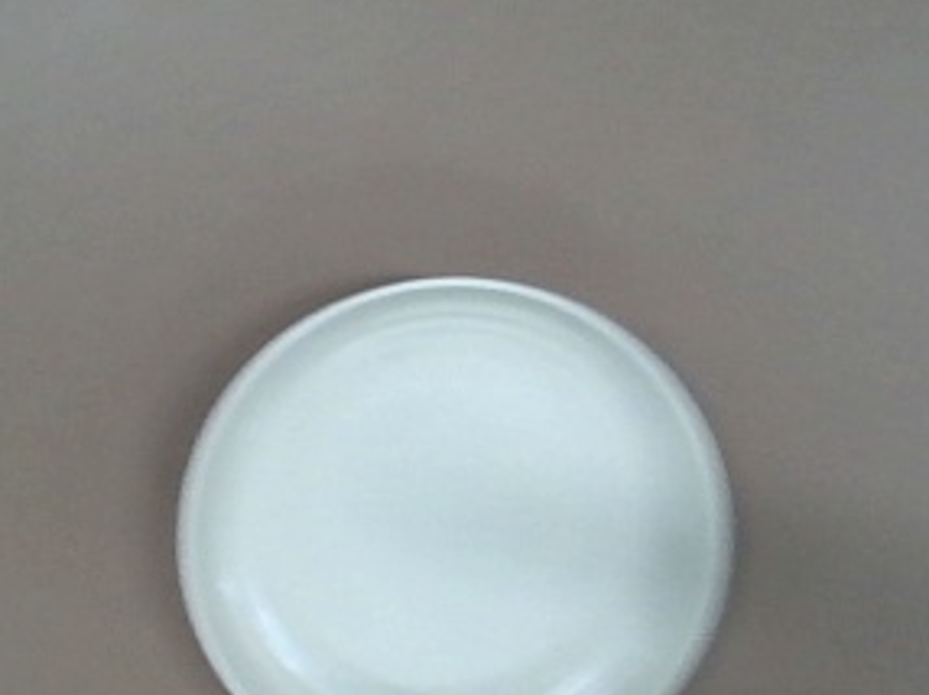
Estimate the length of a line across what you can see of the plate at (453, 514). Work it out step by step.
Physical size ≈ 20.1 cm
Edge pixels: (180, 539), (729, 539)
Apparent size = 729 − 180 = 549 px
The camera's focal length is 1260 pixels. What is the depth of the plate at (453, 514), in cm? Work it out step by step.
Depth = focal length × physical size ÷ apparent size = 1260 × 20.1 ÷ 549 = 46.1 cm
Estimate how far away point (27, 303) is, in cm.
46.9
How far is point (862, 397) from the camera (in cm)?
46.7
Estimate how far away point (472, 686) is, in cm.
49.6
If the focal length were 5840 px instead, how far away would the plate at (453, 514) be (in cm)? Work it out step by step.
Depth = focal length × physical size ÷ apparent size = 5840 × 20.1 ÷ 549 = 213.8 cm
